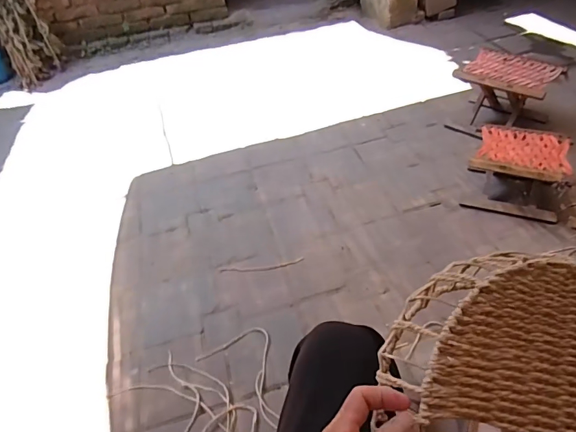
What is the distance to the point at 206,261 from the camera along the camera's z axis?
126.1 cm

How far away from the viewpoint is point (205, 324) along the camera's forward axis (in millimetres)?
1097

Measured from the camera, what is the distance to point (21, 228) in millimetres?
1556

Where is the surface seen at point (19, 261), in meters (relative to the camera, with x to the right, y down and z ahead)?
(-0.925, 0.156, 1.466)

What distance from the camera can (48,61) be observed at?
2.484m

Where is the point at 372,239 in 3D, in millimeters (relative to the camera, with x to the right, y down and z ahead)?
(261, 74, 1243)

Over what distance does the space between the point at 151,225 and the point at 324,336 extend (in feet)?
3.425

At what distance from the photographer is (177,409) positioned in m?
0.930

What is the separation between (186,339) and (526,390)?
2.899 ft

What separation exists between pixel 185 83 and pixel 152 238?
3.934ft

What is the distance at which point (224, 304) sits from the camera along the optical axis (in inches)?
44.57

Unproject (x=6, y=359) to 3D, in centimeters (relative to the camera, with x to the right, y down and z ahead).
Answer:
(-84.3, 43.0, 128.0)

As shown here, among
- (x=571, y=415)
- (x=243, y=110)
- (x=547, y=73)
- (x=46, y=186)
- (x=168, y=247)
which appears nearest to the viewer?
(x=571, y=415)

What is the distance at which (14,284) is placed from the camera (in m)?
1.408

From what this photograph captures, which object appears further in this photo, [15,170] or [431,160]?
[15,170]

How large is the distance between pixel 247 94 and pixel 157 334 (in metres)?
1.399

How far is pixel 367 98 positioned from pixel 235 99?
67.0 centimetres

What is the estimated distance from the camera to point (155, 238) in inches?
53.20

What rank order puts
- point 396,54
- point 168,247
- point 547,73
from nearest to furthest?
point 168,247 → point 547,73 → point 396,54

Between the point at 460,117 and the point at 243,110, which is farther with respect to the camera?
the point at 243,110

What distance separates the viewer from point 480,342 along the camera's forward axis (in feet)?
1.108

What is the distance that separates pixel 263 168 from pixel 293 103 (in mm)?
585

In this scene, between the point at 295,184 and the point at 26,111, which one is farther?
the point at 26,111
